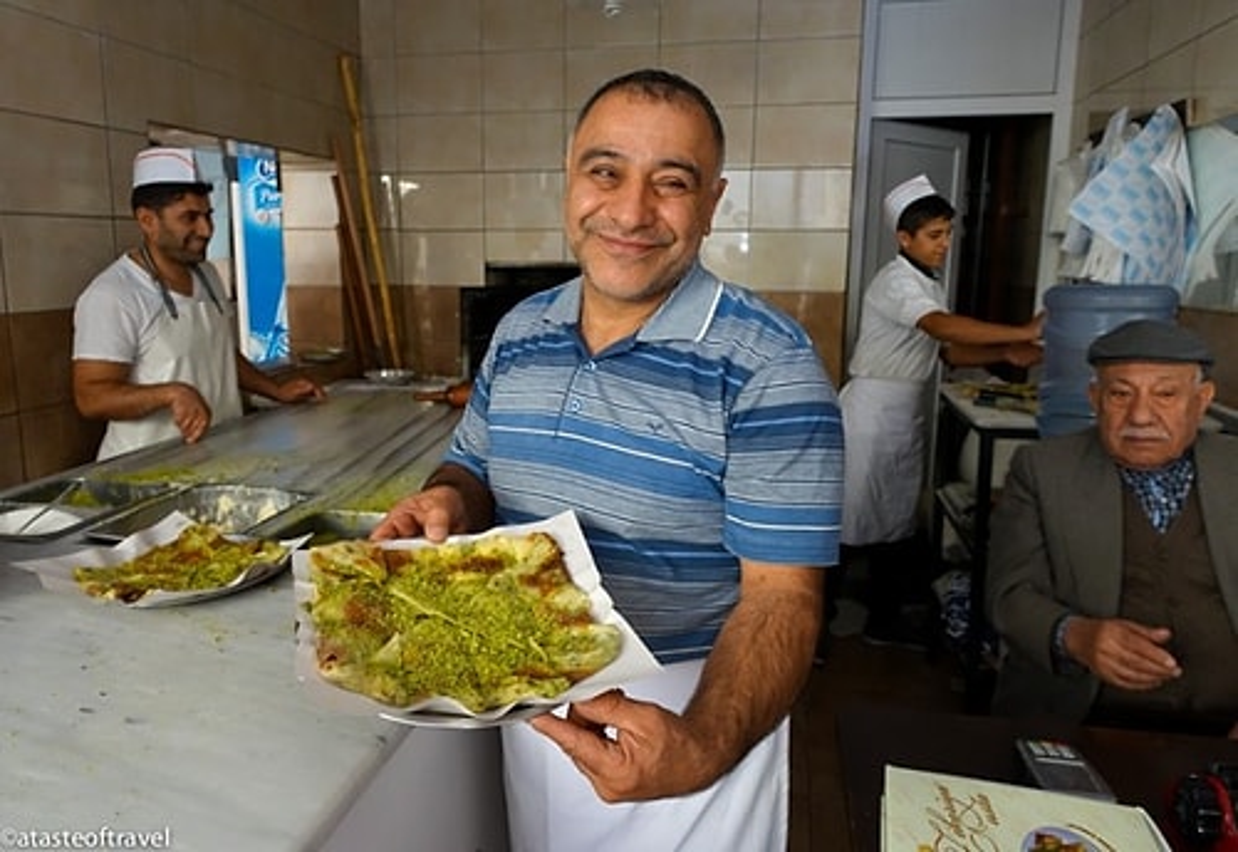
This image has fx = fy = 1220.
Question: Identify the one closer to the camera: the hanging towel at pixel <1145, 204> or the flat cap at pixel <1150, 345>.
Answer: The flat cap is nearer.

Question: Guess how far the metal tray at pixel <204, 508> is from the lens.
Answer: Estimated at 2.08 m.

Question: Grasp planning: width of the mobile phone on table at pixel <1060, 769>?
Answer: roughly 0.05 m

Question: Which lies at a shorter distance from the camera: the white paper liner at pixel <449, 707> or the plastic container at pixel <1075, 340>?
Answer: The white paper liner.

